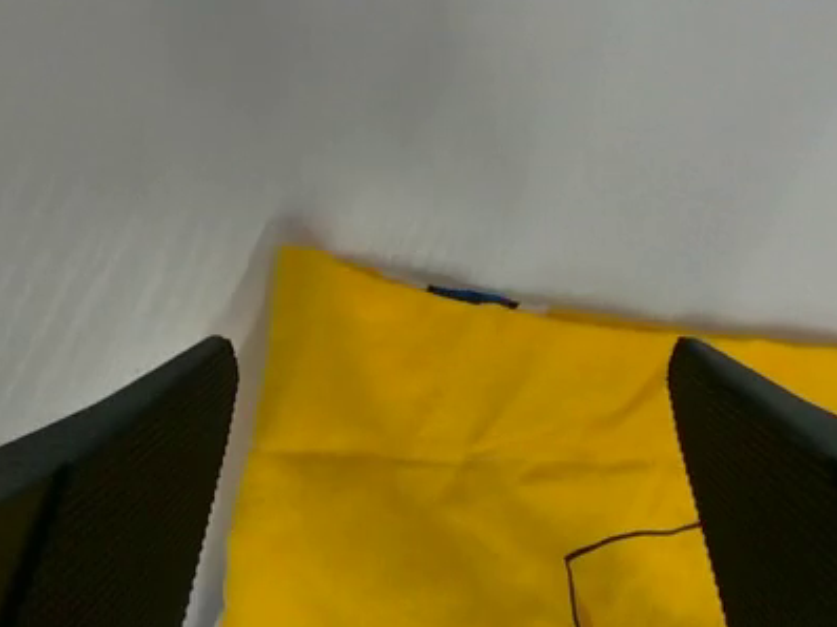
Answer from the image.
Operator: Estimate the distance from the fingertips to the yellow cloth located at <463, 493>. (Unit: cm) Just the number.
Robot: 8.6
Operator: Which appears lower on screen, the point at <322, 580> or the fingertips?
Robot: the point at <322, 580>
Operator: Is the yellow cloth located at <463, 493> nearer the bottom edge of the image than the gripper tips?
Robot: yes
